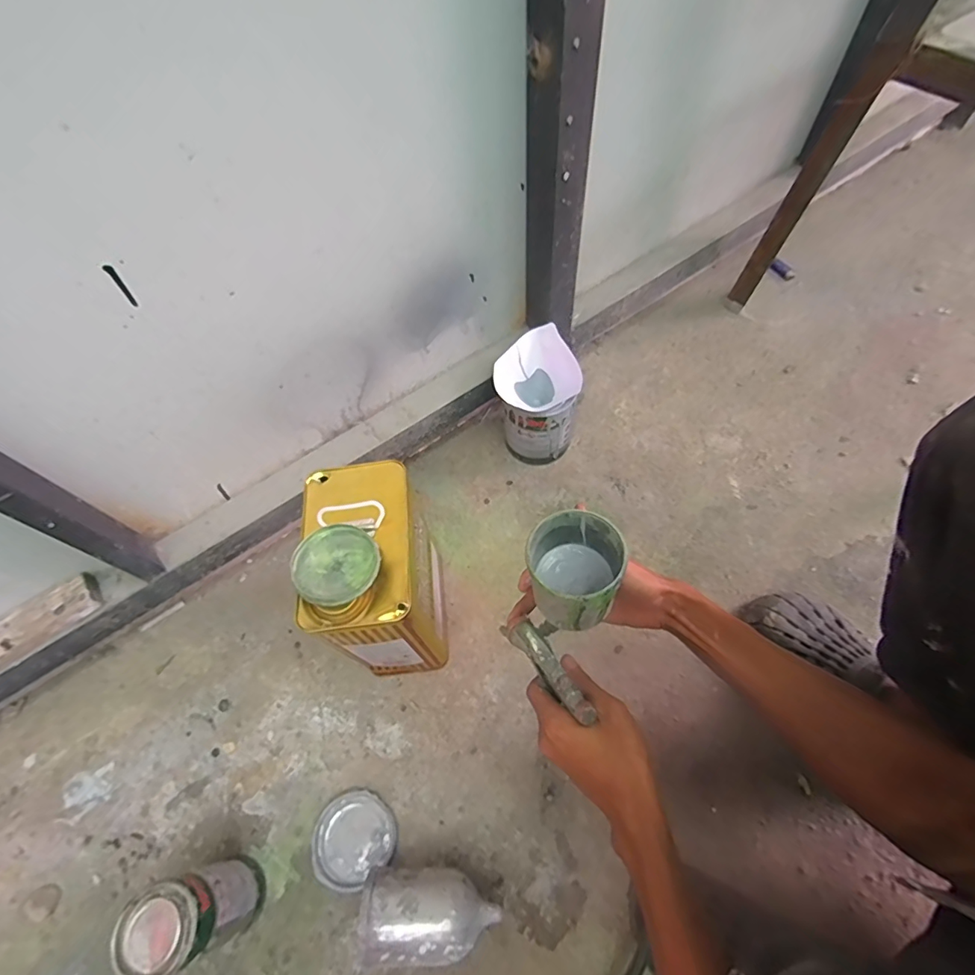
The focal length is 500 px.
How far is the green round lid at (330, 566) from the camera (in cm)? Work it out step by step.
Edges: (290, 567), (381, 566)
True size: about 8.4 cm
Apparent size = sqrt((381 - 290)^2 + (567 - 566)^2) = 91 px
Depth = focal length * true size / apparent size = 500 * 8.4 / 91 = 46.2 cm
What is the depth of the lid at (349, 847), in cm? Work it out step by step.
Edges: (356, 787), (355, 893)
True size: about 12.0 cm
Apparent size = sqrt((356 - 355)^2 + (893 - 787)^2) = 106 px
Depth = focal length * true size / apparent size = 500 * 12.0 / 106 = 56.6 cm
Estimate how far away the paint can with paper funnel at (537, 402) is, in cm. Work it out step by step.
Edges: (528, 331), (554, 460)
True size: about 19.6 cm
Apparent size = sqrt((554 - 528)^2 + (460 - 331)^2) = 132 px
Depth = focal length * true size / apparent size = 500 * 19.6 / 132 = 74.2 cm
